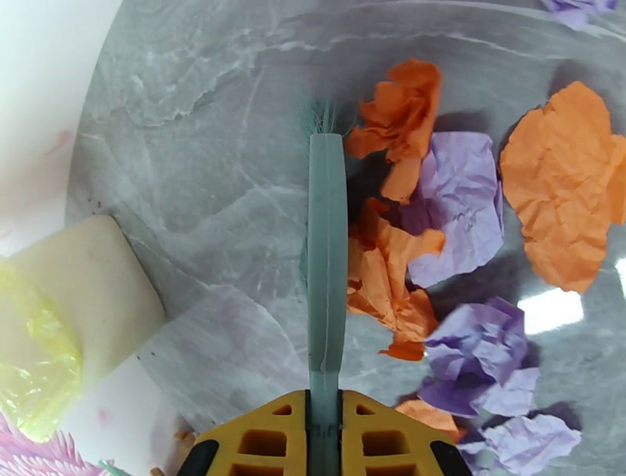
Point (x=534, y=379) is at a depth of 16.0 cm.
A string stretched from point (x=93, y=131) to point (x=146, y=22) would measure 18.3 cm.
From where the picture was taken, the green brush seen at (x=327, y=259) is about 7.7 cm away.
